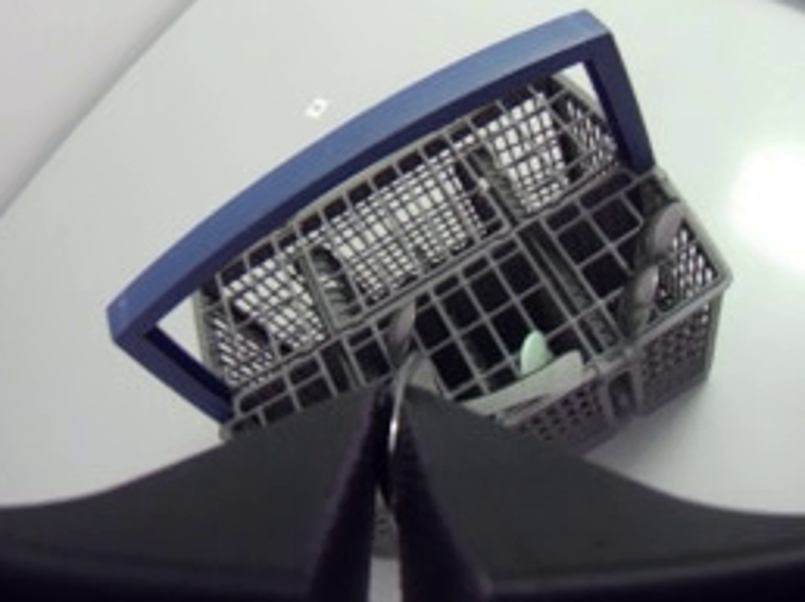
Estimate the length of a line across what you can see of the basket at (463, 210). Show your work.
Physical size ≈ 22.2 cm
Opposite edges: (209, 412), (667, 183)
Apparent size = √((667 - 209)² + (412 - 183)²) = 512 px
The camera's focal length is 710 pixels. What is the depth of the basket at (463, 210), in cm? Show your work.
Distance = focal length × physical size / apparent size = 710 × 22.2 / 512 = 30.8 cm
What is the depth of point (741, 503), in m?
0.309
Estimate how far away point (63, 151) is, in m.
0.679
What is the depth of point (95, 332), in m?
0.535
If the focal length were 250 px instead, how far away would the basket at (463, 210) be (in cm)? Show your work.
Distance = focal length × physical size / apparent size = 250 × 22.2 / 512 = 10.8 cm
